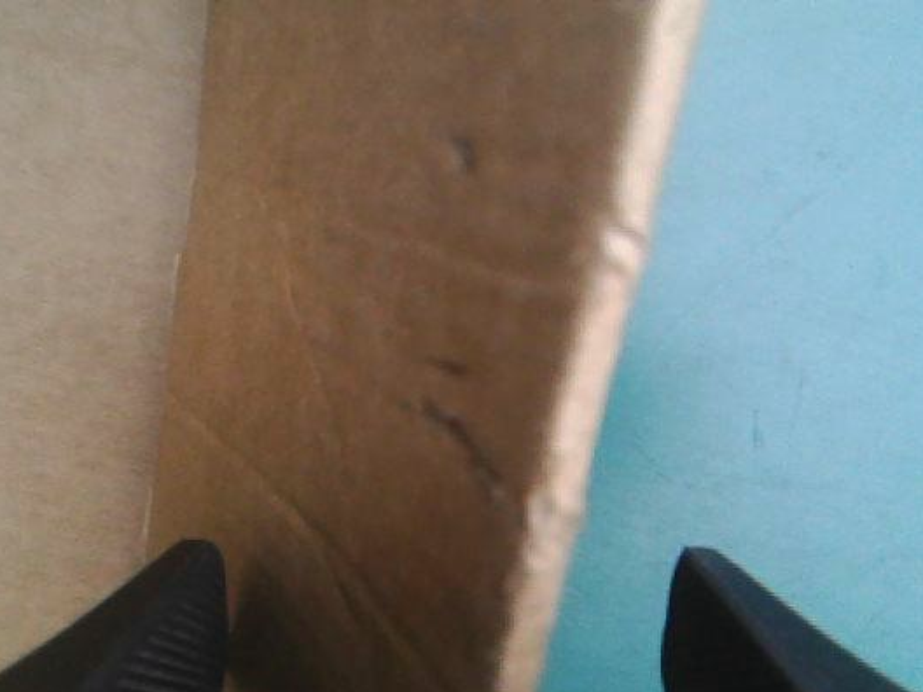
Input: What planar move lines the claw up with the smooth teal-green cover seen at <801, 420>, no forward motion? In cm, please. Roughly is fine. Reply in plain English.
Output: Approximately 7cm right and 1cm up.
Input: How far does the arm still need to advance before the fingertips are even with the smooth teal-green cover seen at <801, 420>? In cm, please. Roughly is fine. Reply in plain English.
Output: 5cm more.
